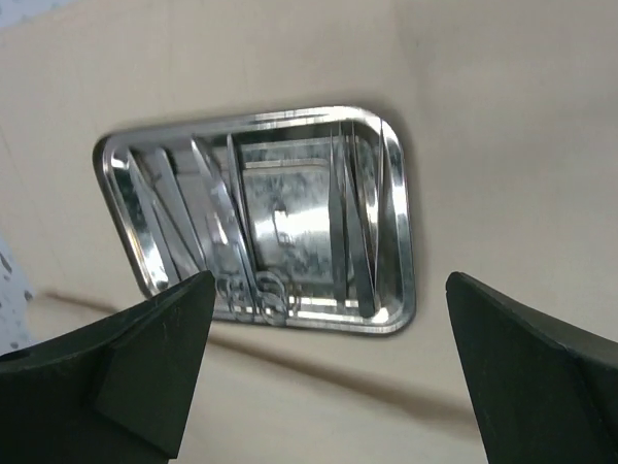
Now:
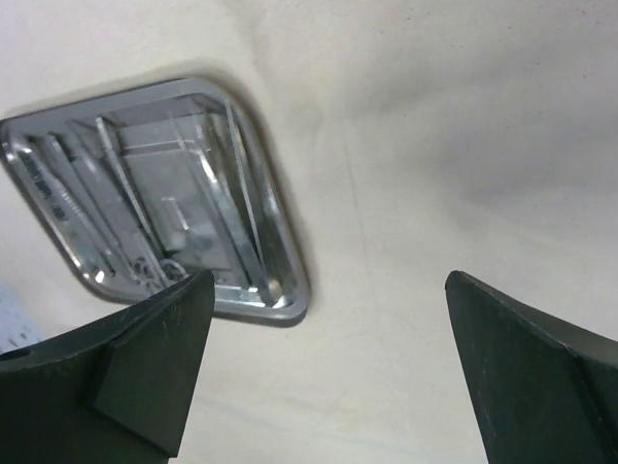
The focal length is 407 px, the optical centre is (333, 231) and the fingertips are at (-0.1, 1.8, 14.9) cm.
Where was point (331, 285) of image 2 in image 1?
[436, 300]
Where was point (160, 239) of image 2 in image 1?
[260, 253]
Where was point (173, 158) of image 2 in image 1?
[299, 175]
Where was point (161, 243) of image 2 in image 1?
[261, 257]
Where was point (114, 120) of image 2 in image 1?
[244, 138]
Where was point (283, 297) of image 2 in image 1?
[383, 310]
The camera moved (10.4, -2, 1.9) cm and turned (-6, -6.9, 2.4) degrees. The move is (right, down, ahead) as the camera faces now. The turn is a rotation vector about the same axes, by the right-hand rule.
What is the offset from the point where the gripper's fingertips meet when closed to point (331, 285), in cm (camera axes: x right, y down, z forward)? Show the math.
Match in image 1: (436, 300)
Lens distortion: small
Without the rotation = (436, 300) rotated by (6, 6.9, -2.4) degrees = (491, 253)
Disparity in x = 491 - 331 = 160 px
Pixels from centre = 491 - 333 = 158 px
Depth = (focal length * move right - pixels from centre * move ahead) / disparity = (407 * 10.4 - 158 * 1.9) / 160 = (4232.8 - 300.2) / 160 = 3932.6 / 160 = 24.6 cm
Right of the camera = (x - centre x) * depth / focal length = (331 - 333) * 24.6 / 407 = -0.1 cm
Down from the camera = (y - centre y) * depth / focal length = (285 - 231) * 24.6 / 407 = 3.3 cm
From the fingertips = (right, down, depth) - fingertips = (-0.1, 3.3, 24.6) - (-0.1, 1.8, 14.9) = (0.0, 1.5, 9.7) cm
If I closed now, would that point be between the fingertips? no
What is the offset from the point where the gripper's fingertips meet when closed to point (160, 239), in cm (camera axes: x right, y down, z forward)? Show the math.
Match in image 1: (260, 253)
Lens distortion: small
Without the rotation = (260, 253) rotated by (6, 6.9, -2.4) degrees = (310, 212)
Disparity in x = 310 - 160 = 150 px
Pixels from centre = 310 - 333 = -23 px
Depth = (focal length * move right - pixels from centre * move ahead) / disparity = (407 * 10.4 - (-23) * 1.9) / 150 = (4232.8 - (-43.7)) / 150 = 4276.5 / 150 = 28.5 cm
Right of the camera ≈ -12.3 cm
Down from the camera ≈ 0.6 cm
From the fingertips = (right, down, depth) - fingertips = (-12.3, 0.6, 28.5) - (-0.1, 1.8, 14.9) = (-12.2, -1.2, 13.6) cm
If I closed now, would that point be between the fingertips? no
